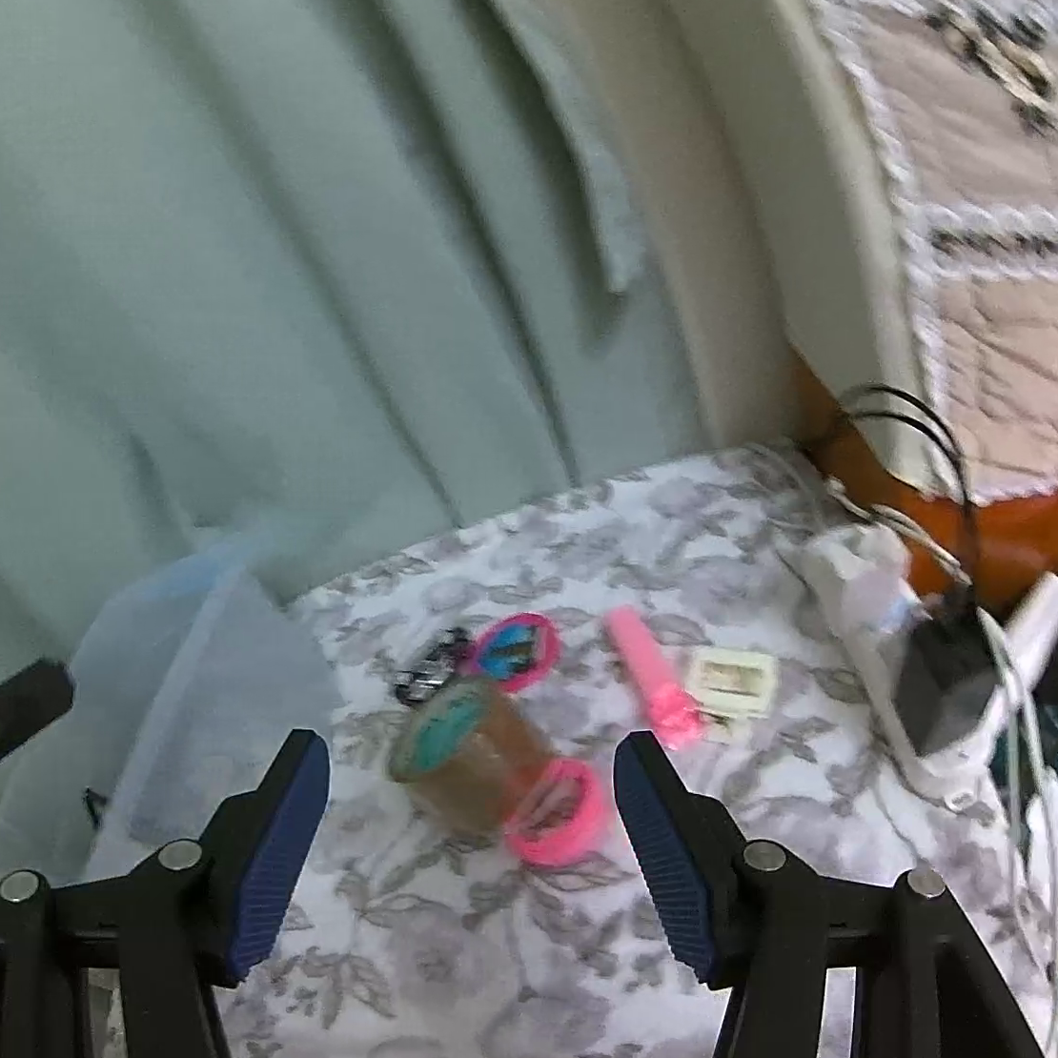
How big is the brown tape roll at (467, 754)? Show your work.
Real span ≈ 7.3 cm
Edges: (430, 807), (511, 703)
Apparent span = sqrt((511 - 430)^2 + (807 - 703)^2) = 132 px
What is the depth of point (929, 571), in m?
0.26
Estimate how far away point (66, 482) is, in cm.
46.3
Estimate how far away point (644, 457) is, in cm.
48.8
